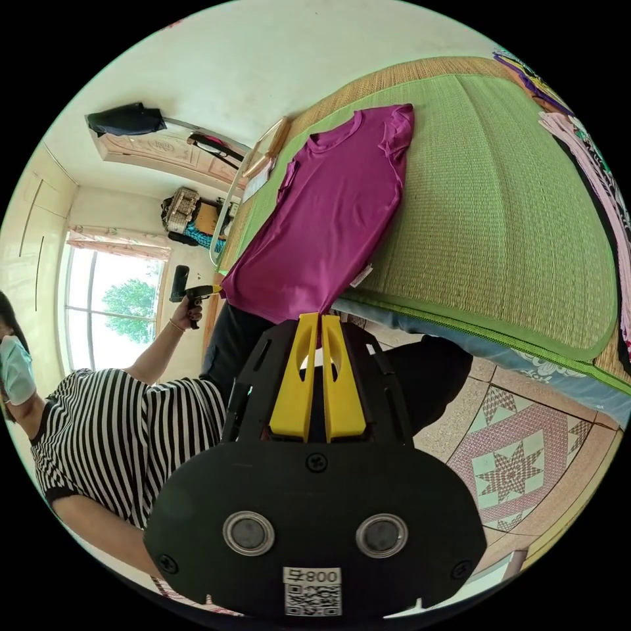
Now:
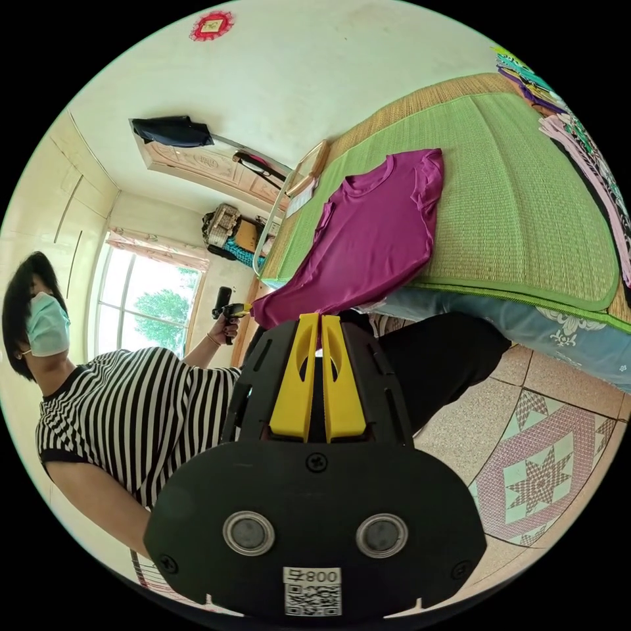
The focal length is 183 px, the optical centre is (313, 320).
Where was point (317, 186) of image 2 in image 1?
[274, 167]
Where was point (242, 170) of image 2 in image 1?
[198, 152]
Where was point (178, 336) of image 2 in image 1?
[149, 327]
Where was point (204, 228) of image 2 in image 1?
[163, 215]
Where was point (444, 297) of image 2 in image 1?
[401, 316]
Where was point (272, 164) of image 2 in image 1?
[229, 144]
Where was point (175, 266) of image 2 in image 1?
[136, 258]
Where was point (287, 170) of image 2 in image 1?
[245, 149]
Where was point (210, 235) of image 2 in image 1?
[169, 222]
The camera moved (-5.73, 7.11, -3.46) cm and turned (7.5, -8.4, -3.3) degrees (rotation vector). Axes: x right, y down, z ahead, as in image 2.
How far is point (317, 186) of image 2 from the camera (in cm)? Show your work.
Same point in image 1: (274, 167)
Lens distortion: too large to triangulate
Depth ≈ 78.5 cm
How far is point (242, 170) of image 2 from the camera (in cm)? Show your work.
Same point in image 1: (198, 152)
Lens distortion: too large to triangulate
Depth ≈ 126.9 cm
